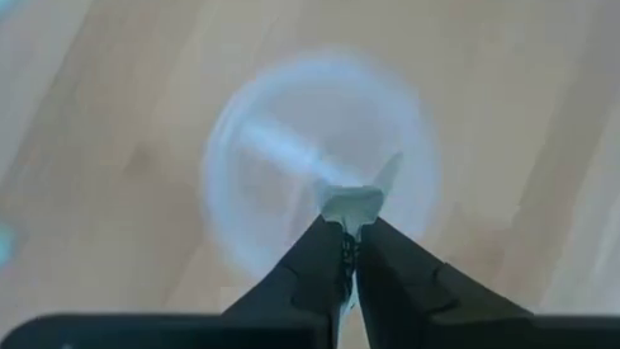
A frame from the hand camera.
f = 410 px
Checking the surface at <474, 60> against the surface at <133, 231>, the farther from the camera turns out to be the surface at <474, 60>.
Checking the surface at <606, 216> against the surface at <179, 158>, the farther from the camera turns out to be the surface at <606, 216>.
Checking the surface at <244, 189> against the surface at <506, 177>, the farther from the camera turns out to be the surface at <506, 177>.
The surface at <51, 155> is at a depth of 189 mm.
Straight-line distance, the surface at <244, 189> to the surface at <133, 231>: 59 mm.
